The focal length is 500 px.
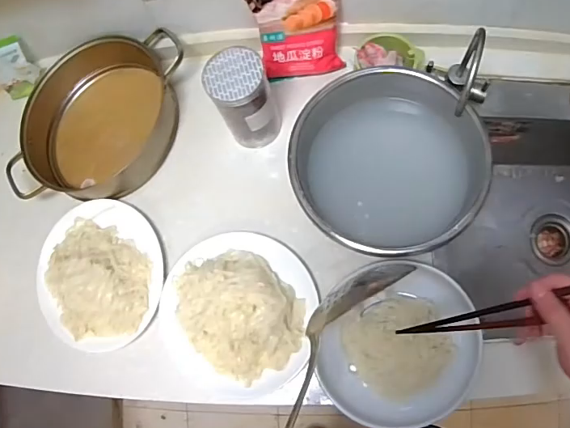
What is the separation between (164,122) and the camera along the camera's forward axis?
0.789 m

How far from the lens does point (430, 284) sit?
676mm

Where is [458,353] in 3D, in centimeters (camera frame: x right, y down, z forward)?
(23.4, 19.2, 63.3)

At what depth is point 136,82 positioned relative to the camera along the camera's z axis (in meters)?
0.861

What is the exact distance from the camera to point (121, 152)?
850mm

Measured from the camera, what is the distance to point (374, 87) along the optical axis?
66.1 cm

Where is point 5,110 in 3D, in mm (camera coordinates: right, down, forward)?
(-583, -214, 893)

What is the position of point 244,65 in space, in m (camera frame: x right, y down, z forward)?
(-0.058, -0.198, 0.646)

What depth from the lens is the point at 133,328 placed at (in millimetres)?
721

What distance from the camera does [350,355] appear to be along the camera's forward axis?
0.684m

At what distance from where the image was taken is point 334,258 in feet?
2.398

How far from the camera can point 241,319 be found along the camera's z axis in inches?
26.45

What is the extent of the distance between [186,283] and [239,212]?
140mm
